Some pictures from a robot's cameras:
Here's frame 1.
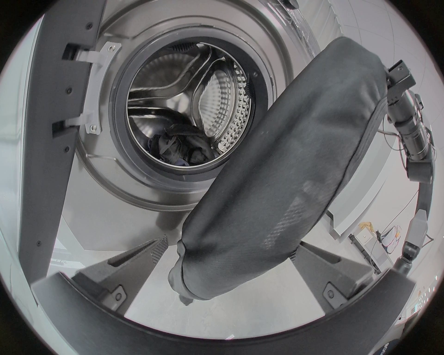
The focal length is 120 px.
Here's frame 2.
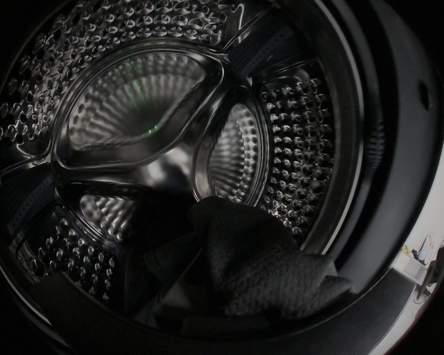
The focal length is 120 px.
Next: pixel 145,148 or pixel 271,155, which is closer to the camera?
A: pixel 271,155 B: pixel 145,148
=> B
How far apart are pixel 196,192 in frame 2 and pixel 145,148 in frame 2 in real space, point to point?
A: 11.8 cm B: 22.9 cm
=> A
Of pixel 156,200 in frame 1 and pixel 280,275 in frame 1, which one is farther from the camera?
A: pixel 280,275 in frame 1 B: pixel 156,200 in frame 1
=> A
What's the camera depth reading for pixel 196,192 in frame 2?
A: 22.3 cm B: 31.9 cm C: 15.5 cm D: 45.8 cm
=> A
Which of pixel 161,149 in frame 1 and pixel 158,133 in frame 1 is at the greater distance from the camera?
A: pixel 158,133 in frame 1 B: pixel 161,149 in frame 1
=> A
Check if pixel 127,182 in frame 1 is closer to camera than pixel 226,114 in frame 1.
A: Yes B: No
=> A
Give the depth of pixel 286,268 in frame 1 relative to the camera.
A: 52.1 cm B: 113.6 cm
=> A
